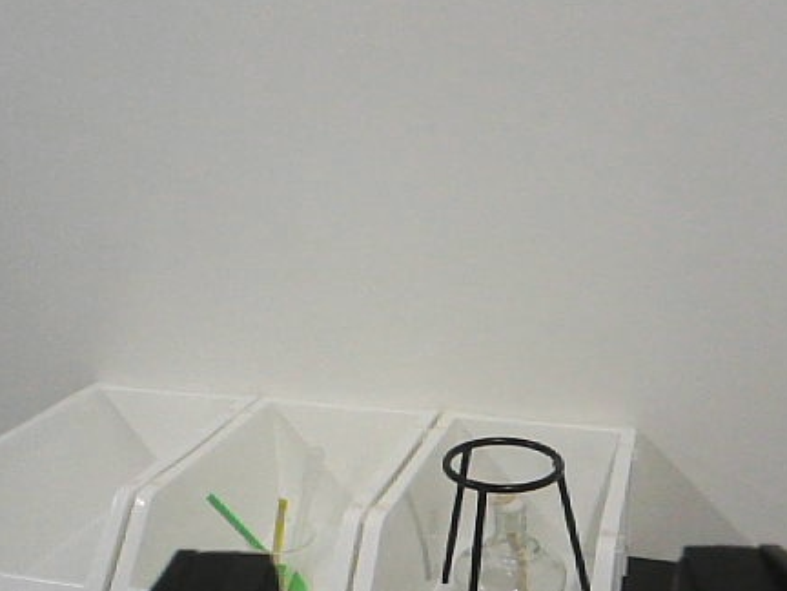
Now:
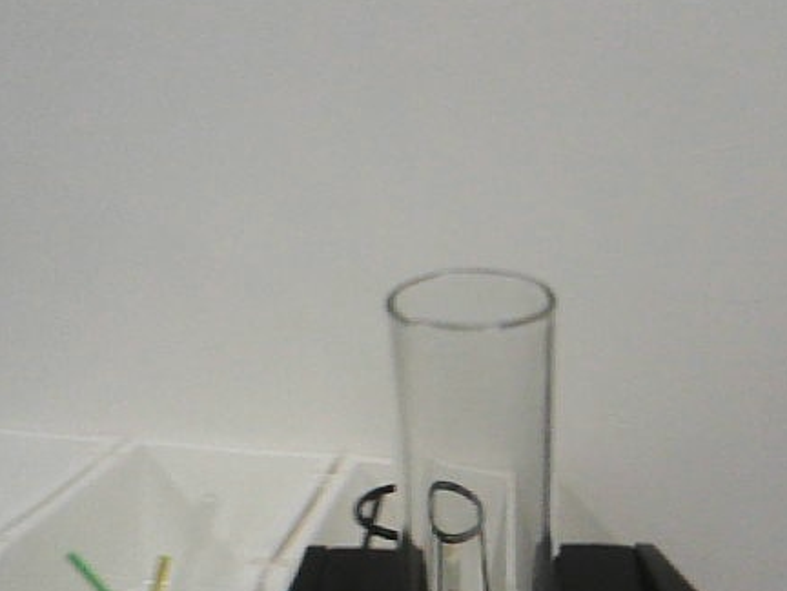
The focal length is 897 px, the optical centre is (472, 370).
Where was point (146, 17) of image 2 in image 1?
[263, 23]
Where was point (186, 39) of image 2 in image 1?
[298, 41]
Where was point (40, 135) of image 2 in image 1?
[180, 133]
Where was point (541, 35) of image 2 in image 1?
[618, 16]
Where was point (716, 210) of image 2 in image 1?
out of view
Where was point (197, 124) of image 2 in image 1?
[310, 117]
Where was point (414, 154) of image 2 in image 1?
[501, 135]
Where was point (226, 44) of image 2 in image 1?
[332, 43]
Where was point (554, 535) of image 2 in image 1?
[642, 485]
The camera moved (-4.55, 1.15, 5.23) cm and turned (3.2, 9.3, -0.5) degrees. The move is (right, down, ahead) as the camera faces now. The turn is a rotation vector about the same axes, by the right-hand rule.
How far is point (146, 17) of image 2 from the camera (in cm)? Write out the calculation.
Match in image 1: (263, 23)
Lens distortion: small
With the camera's turn undone = (263, 23) rotated by (-3.2, -9.3, 0.5) degrees = (111, 61)
Parallax in y = 61 - 17 = 44 px
Pixels from centre = 61 - 370 = -309 px
Depth = (focal length * move down - pixels from centre * move ahead) / parallax = (897 * 1.15 - (-309) * 5.23) / 44 = (1031.55 - (-1616.07)) / 44 = 2647.62 / 44 = 60.2 cm
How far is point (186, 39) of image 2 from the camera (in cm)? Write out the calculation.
Match in image 1: (298, 41)
Lens distortion: small
With the camera's turn undone = (298, 41) rotated by (-3.2, -9.3, 0.5) degrees = (148, 81)
Parallax in y = 81 - 39 = 42 px
Pixels from centre = 81 - 370 = -289 px
Depth = (focal length * move down - pixels from centre * move ahead) / parallax = (897 * 1.15 - (-289) * 5.23) / 42 = (1031.55 - (-1511.47)) / 42 = 2543.02 / 42 = 60.5 cm
